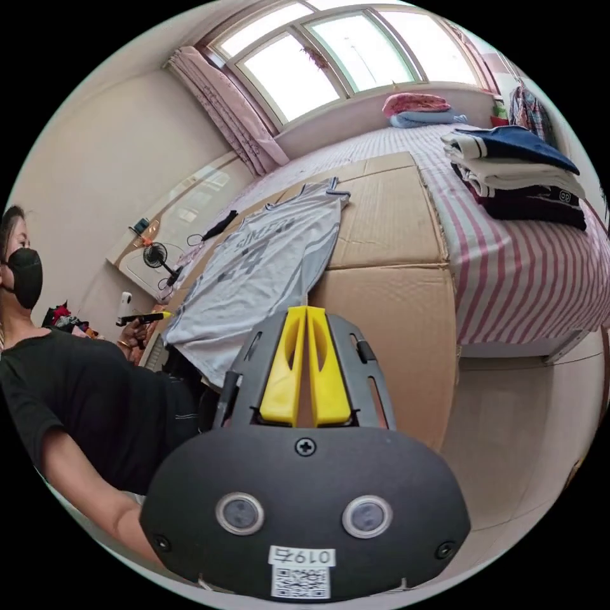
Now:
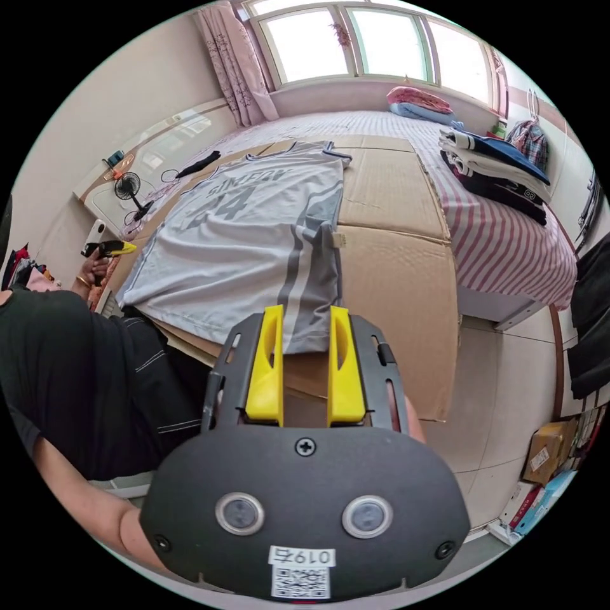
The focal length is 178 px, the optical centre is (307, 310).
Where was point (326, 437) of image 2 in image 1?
on the gripper
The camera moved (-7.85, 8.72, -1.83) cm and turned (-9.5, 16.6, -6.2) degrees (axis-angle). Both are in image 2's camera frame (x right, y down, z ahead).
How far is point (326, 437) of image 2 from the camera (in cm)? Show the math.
Same point in image 1: it moves with the camera, so can't triangulate
Depth by eye ≈ 4.7 cm
